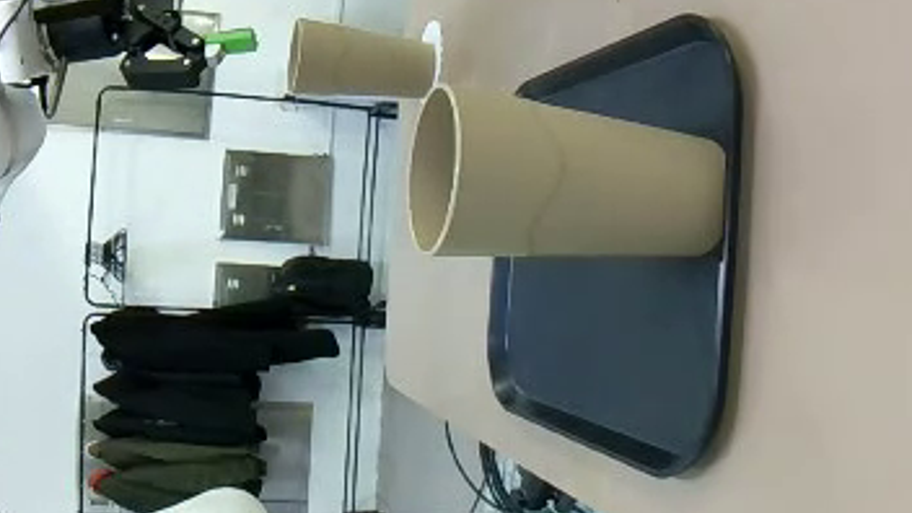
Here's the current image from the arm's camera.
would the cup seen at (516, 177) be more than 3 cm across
yes
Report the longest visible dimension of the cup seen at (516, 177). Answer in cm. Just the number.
16.8
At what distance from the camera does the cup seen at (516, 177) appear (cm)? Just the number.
43.2
